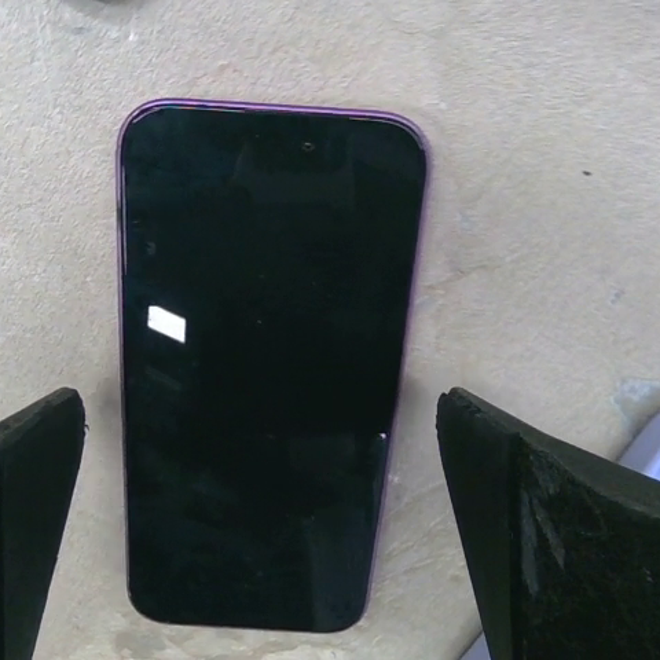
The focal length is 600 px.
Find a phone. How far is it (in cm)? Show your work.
Position in the image: (270, 191)
Edge pixels: (121, 358), (399, 375)
Span in pixels = √((399 − 121)² + (375 − 358)²) = 279 px
Physical span ≈ 7.2 cm
Distance = focal length × physical span / span in pixels = 600 × 7.2 / 279 = 15.5 cm
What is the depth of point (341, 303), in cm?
15.0
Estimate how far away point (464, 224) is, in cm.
14.7
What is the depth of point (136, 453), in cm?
16.3
